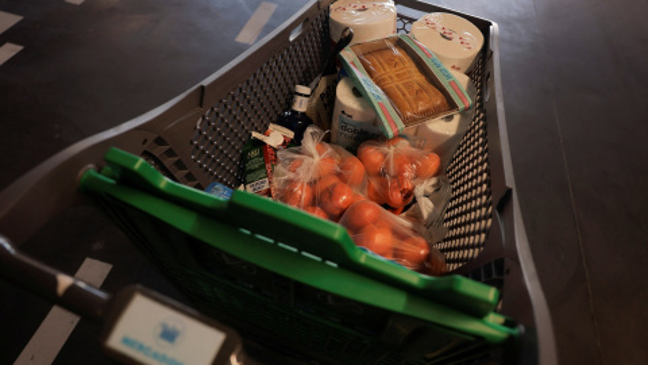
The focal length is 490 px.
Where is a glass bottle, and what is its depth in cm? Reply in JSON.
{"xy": [297, 114], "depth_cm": 119.1}
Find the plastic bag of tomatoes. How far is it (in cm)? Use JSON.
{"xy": [392, 238], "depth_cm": 94.3}
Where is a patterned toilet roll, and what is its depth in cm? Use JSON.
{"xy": [450, 39], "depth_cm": 113.3}
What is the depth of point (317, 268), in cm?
64.3
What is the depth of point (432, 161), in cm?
106.8
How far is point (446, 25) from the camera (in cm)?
116.2
